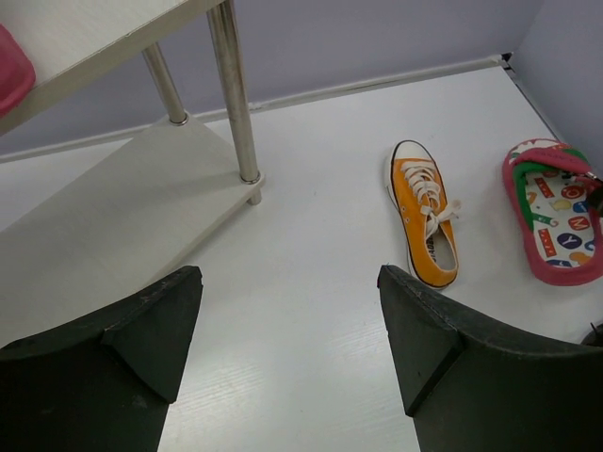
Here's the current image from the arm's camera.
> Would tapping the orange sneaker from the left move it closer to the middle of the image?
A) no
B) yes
A
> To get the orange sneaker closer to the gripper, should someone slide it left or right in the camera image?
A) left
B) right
A
